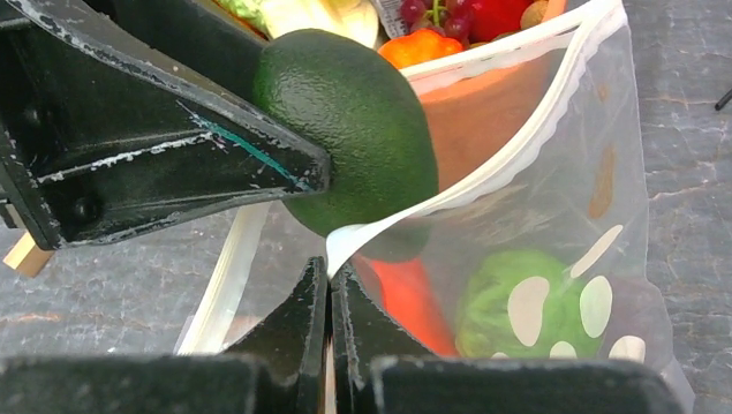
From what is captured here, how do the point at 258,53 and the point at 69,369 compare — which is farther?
the point at 258,53

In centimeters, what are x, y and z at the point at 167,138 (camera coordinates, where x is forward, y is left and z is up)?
(13.8, 5.6, 1.9)

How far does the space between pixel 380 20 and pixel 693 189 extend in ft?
0.872

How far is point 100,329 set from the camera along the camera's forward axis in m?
0.450

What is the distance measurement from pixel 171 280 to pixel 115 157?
35.2cm

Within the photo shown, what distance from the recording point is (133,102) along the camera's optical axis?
133 mm

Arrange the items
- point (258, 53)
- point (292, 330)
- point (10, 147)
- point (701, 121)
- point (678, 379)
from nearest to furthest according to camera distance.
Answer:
point (292, 330) < point (10, 147) < point (258, 53) < point (678, 379) < point (701, 121)

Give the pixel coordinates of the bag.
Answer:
[552,268]

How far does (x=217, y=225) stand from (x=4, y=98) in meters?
0.369

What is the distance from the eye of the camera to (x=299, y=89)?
0.151 meters

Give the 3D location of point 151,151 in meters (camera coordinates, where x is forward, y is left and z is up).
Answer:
(0.138, 0.061, 0.016)

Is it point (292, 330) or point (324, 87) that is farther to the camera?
point (324, 87)

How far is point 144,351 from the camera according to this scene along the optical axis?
42.6 cm

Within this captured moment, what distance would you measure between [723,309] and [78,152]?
385mm

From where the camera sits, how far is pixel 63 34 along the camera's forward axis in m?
0.112

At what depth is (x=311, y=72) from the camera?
0.502ft

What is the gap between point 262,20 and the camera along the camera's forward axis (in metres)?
0.374

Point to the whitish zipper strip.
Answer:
(495,170)

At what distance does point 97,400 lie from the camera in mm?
31
